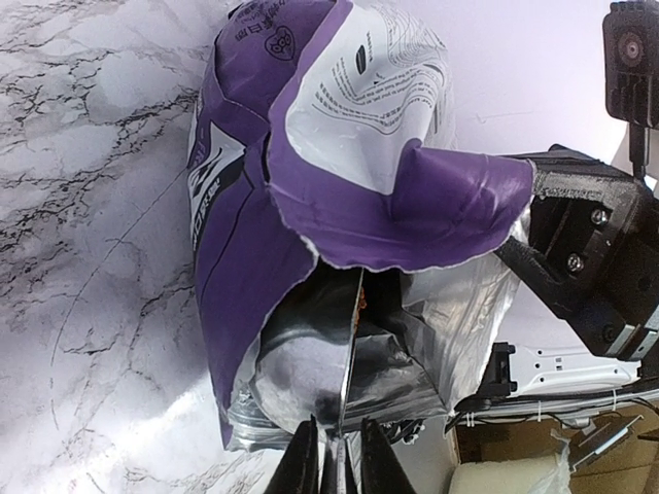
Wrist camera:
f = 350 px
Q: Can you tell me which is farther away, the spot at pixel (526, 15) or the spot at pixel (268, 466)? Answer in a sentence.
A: Depth comparison of the spot at pixel (526, 15) and the spot at pixel (268, 466): the farther is the spot at pixel (526, 15).
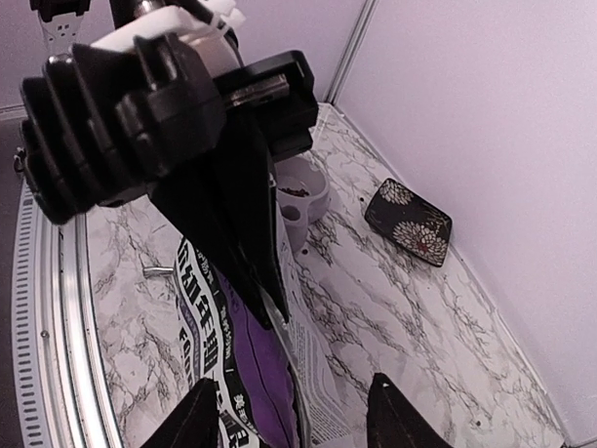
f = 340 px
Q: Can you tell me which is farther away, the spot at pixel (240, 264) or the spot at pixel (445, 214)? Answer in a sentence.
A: Depth comparison of the spot at pixel (240, 264) and the spot at pixel (445, 214): the farther is the spot at pixel (445, 214).
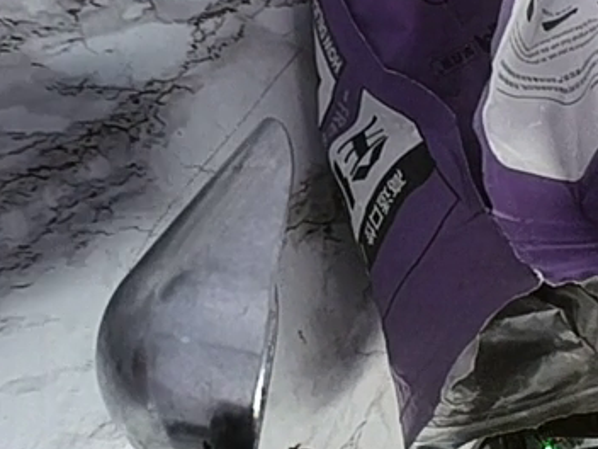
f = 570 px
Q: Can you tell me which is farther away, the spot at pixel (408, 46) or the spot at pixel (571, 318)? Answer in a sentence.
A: Depth comparison of the spot at pixel (408, 46) and the spot at pixel (571, 318): the farther is the spot at pixel (571, 318).
